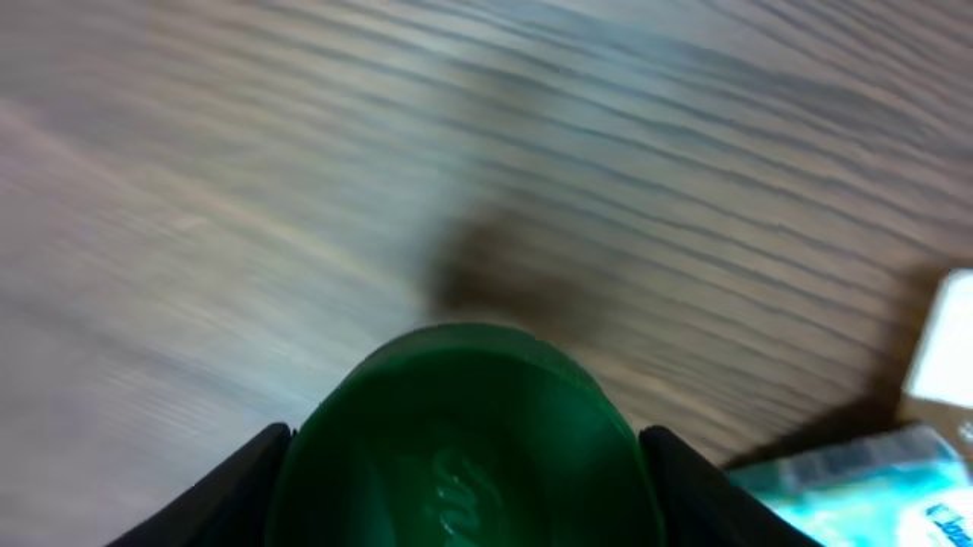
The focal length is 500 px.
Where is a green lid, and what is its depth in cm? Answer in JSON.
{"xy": [464, 448], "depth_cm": 8.3}
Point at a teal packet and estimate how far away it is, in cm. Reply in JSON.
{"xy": [846, 491], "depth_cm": 15.7}
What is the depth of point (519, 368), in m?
0.081
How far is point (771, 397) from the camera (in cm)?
18.7
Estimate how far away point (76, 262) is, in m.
0.186
